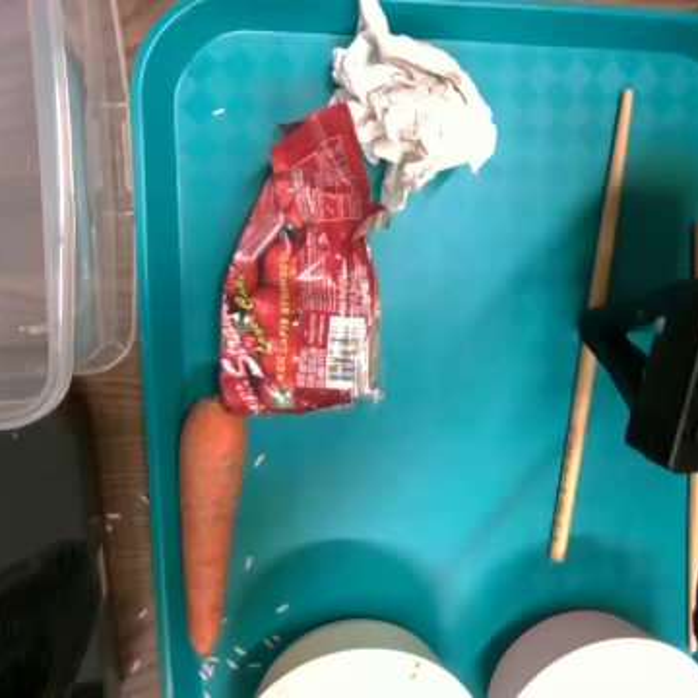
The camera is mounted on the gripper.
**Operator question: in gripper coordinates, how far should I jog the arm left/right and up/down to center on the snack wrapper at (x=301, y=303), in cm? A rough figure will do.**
4 centimetres left, 3 centimetres down

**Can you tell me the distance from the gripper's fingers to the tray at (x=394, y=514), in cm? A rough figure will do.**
23 centimetres

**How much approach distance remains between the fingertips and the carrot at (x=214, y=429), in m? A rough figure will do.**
0.16 metres

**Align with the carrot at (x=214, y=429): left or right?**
Left

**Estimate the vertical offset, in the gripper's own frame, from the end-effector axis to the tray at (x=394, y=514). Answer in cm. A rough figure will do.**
14 centimetres down

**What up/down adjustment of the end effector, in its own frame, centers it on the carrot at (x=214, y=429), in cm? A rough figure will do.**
8 centimetres down

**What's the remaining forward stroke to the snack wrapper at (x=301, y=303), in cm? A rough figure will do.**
19 centimetres

